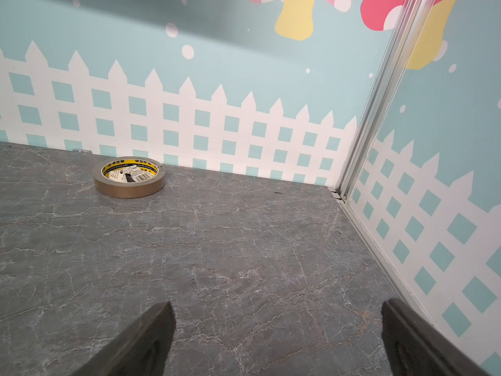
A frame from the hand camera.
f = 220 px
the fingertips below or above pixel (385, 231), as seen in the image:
below
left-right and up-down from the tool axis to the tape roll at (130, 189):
left 22.9 centimeters and down 6.2 centimeters
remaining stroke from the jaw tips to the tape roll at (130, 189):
24.4 centimeters
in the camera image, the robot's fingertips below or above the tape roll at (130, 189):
below
